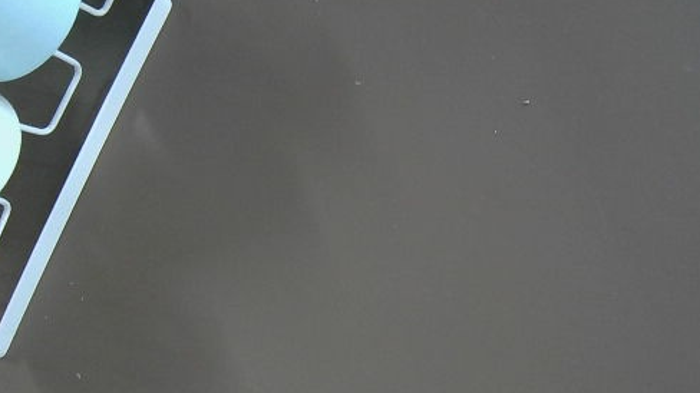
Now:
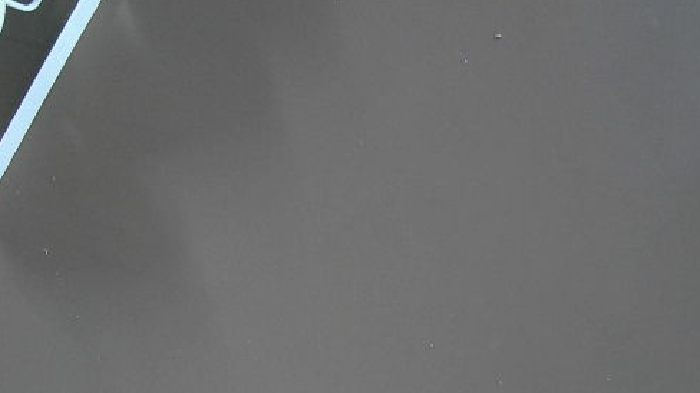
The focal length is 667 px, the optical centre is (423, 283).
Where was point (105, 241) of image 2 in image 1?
[138, 360]
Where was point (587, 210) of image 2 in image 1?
[646, 270]
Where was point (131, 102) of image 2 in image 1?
[155, 213]
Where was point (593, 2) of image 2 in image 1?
[621, 55]
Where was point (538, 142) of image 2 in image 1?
[583, 205]
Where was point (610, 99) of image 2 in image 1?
[653, 152]
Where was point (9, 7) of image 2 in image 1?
[25, 133]
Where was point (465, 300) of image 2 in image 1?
[526, 381]
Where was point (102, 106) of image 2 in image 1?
[126, 221]
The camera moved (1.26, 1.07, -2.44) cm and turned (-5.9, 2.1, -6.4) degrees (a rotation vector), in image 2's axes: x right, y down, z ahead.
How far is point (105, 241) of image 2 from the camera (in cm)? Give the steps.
Same point in image 1: (138, 360)
Lens distortion: small
Without the rotation = (138, 360) rotated by (5.9, -2.1, 6.4) degrees = (107, 258)
Shift in y = 258 − 241 = 17 px
Pixels from centre = 258 − 283 = -25 px
Depth = (focal length × move down − pixels from centre × move ahead) ÷ shift = (667 × 1.07 − (-25) × (-2.44)) ÷ 17 = (713.69 − 61) ÷ 17 = 652.69 ÷ 17 = 38.4 cm
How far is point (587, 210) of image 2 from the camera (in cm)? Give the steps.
Same point in image 1: (646, 270)
Lens distortion: small
Without the rotation = (646, 270) rotated by (5.9, -2.1, 6.4) degrees = (624, 225)
Shift in x = 624 − 587 = 37 px
Pixels from centre = 624 − 423 = 201 px
Depth = (focal length × move right − pixels from centre × move ahead) ÷ shift = (667 × 1.26 − 201 × (-2.44)) ÷ 37 = (840.42 − (-490.44)) ÷ 37 = 1330.86 ÷ 37 = 36.0 cm
